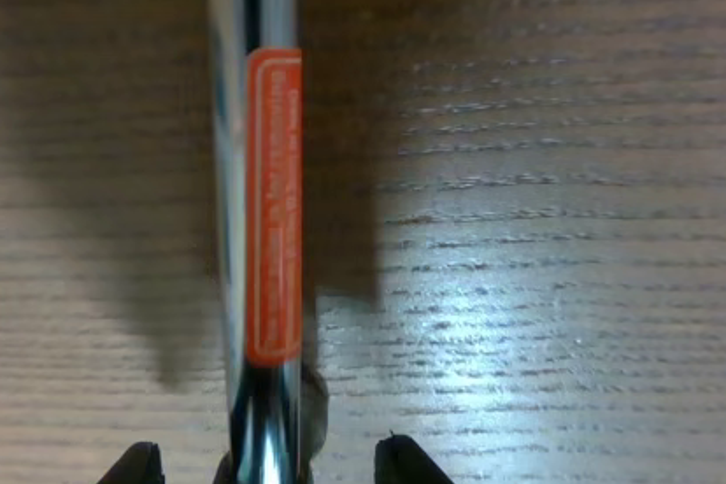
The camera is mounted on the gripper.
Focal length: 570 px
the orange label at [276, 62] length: 3.5 centimeters
